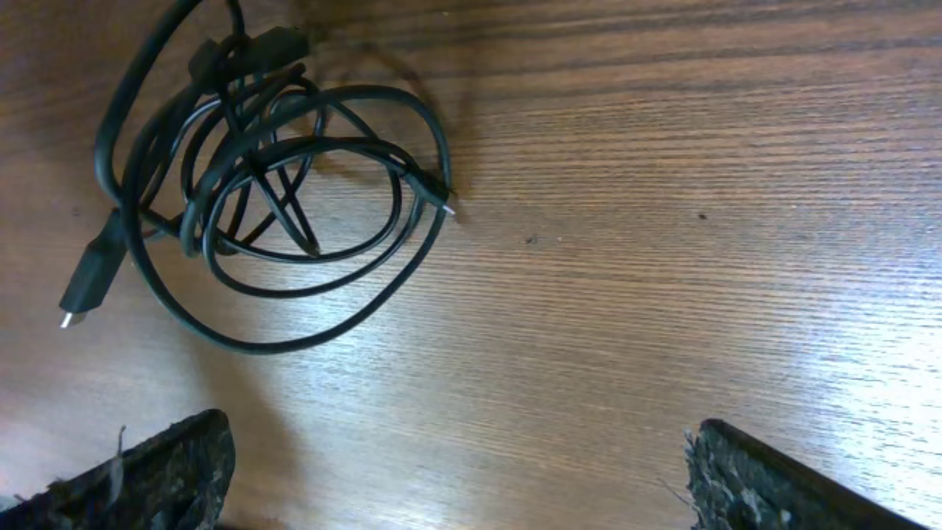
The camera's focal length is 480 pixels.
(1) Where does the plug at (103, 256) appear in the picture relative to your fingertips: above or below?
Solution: Above.
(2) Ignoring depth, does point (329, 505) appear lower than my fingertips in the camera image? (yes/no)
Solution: Yes.
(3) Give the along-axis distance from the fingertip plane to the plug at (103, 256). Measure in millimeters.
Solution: Roughly 59 millimeters.
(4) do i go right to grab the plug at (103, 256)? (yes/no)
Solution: No.
